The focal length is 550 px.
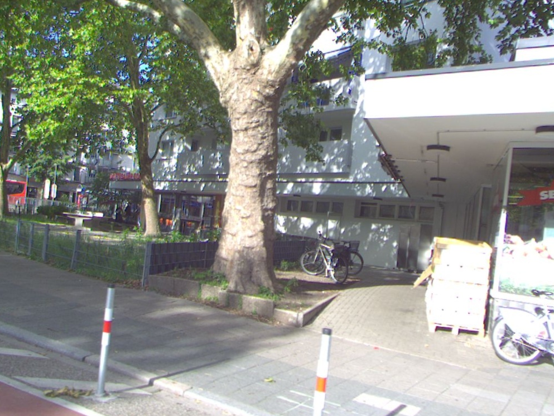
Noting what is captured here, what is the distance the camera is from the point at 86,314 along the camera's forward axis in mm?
7544

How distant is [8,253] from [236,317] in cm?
826

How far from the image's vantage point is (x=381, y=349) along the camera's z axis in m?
7.45

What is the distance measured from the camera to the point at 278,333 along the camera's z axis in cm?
767

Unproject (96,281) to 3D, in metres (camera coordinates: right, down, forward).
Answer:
(-3.53, 1.38, 10.52)

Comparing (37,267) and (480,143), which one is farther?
(37,267)

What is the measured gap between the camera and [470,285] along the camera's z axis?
27.7ft

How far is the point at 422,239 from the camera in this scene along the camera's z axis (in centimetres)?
2097

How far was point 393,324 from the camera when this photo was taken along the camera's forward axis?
885 cm

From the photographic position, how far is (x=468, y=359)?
24.2 feet

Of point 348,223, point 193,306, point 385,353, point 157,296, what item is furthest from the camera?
point 348,223

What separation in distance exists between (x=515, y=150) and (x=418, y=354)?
3.23m

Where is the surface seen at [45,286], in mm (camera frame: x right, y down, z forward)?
(-4046, 1322, 9390)

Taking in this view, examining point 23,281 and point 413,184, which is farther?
point 413,184

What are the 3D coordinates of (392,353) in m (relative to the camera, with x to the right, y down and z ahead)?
(1.53, 1.85, 7.30)

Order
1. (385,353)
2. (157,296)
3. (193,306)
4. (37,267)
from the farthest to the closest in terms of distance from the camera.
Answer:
(37,267)
(157,296)
(193,306)
(385,353)

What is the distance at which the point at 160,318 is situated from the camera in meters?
7.66

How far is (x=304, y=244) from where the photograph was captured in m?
21.6

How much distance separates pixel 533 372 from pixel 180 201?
102ft

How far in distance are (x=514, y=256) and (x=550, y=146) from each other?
61.8 inches

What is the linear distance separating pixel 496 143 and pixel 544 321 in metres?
2.67

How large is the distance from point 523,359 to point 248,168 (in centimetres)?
484
